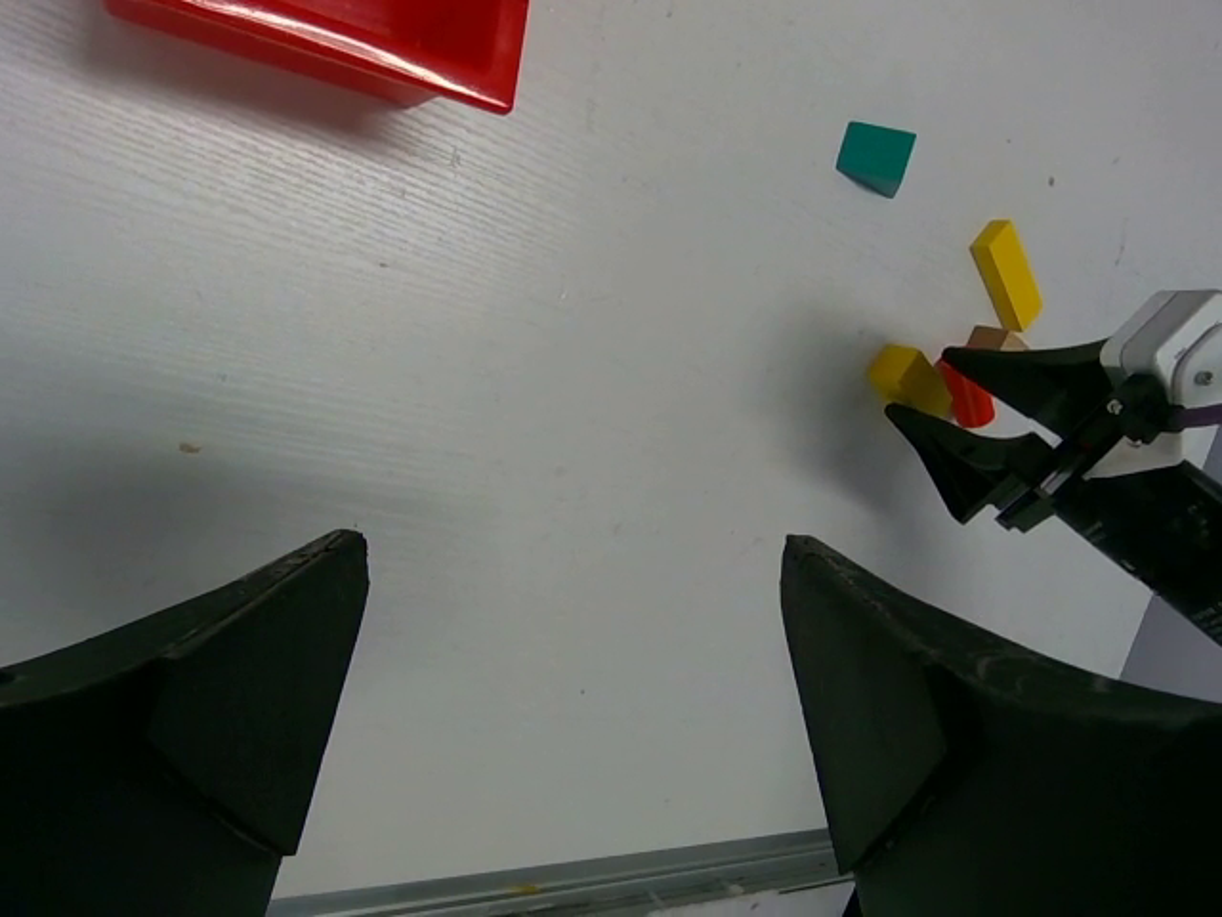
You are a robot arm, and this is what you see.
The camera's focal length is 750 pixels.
Quick one: is the small yellow block near (999, 256) under 3 inches wide?
A. Yes
B. No
A. Yes
Determine whether the plain block near (875, 153) or the small yellow block near (999, 256) is closer to the camera.
A. the small yellow block
B. the plain block
B. the plain block
Could you work out the distance between the plain block near (875, 153) and the small yellow block near (999, 256)?
A. 5 inches
B. 3 inches
C. 2 inches
A. 5 inches
the plain block near (875, 153) broader than 2 inches
A. No
B. Yes
A. No
